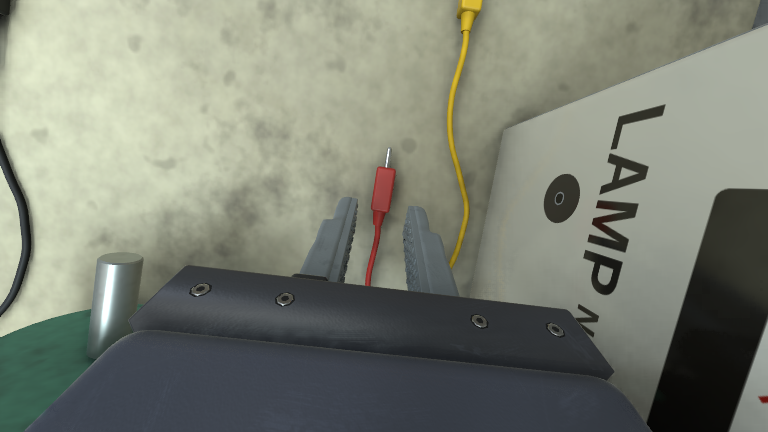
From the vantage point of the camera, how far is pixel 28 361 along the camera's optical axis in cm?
10.3

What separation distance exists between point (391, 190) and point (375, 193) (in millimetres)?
11

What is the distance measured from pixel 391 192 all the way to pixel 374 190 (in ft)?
0.04

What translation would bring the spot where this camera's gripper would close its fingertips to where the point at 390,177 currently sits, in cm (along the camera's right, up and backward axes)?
(0.6, 2.5, -1.4)

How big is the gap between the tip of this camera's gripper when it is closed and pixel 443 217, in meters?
0.06

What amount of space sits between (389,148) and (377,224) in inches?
2.04

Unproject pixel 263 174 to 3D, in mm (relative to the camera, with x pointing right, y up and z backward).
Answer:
(-84, 29, -188)

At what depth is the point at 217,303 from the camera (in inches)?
2.54

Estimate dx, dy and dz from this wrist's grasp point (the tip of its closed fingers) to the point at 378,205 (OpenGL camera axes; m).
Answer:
(-0.002, 0.007, -0.017)

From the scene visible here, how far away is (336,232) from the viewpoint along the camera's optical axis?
121mm

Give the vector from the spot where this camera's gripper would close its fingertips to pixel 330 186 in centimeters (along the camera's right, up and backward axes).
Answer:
(-3.6, 2.1, -2.7)

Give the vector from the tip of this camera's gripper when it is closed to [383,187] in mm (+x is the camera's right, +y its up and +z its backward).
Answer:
(1, 19, -15)

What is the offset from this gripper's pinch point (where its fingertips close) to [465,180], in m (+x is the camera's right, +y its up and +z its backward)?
(0.060, 0.025, -0.029)

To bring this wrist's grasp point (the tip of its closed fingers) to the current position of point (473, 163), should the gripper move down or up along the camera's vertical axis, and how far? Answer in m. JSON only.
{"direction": "up", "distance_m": 0.037}

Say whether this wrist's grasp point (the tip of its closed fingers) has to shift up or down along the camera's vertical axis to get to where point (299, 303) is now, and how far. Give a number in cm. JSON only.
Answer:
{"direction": "down", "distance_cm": 2.2}

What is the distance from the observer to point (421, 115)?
0.19m

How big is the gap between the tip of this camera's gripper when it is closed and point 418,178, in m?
0.05

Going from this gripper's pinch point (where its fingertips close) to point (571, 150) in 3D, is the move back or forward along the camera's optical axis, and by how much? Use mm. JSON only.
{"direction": "back", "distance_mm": 46}

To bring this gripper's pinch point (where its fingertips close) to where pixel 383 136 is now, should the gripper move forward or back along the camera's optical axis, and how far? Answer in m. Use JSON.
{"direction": "forward", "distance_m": 0.024}

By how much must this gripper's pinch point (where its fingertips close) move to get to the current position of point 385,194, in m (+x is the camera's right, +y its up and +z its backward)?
(0.003, 0.014, -0.016)
